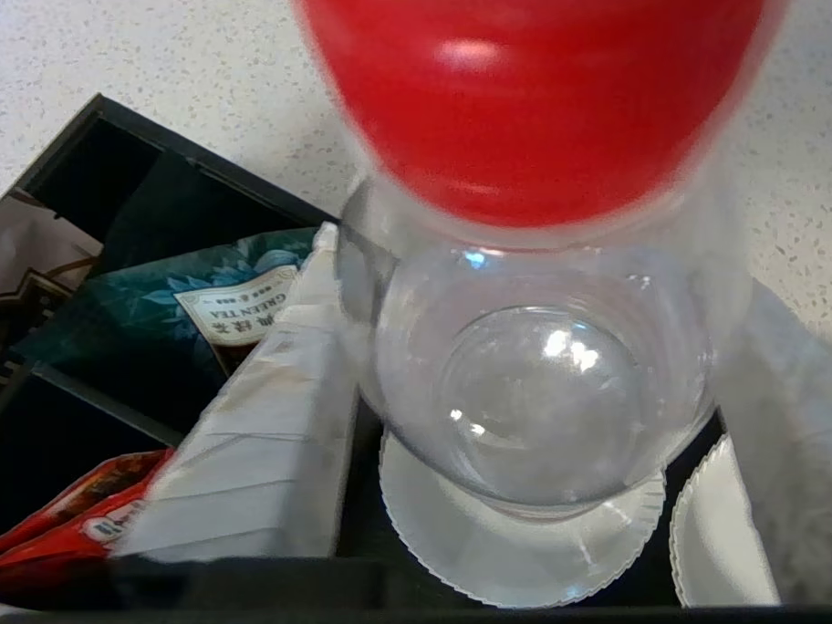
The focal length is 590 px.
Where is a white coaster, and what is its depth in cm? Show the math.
Location: (480, 553)
Opposite edges: (387, 511), (643, 549)
Apparent size = √((643 − 387)² + (549 − 511)²) = 259 px
Real size ≈ 9.0 cm
Distance from the camera = focal length × real size ÷ apparent size = 590 × 9.0 ÷ 259 = 20.5 cm
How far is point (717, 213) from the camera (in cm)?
26.1
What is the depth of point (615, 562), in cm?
19.9
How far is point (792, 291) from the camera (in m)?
0.248
